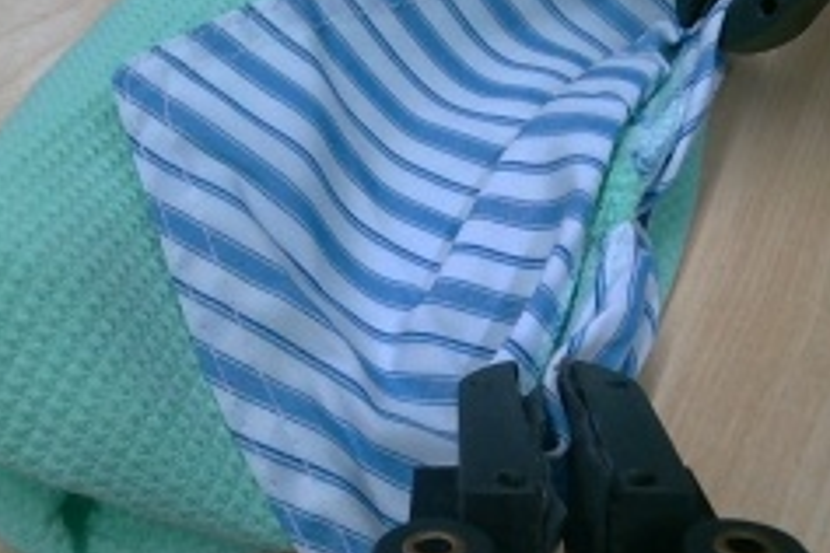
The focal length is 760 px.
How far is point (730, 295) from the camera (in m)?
0.14
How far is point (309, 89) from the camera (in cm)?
13.4
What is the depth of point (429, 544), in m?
0.07
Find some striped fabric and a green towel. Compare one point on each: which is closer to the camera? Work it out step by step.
Striped fabric: at (383, 124), depth ≈ 13.9 cm
Green towel: at (1, 369), depth ≈ 10.0 cm
Comparison: 10.0 < 13.9
Closer: green towel
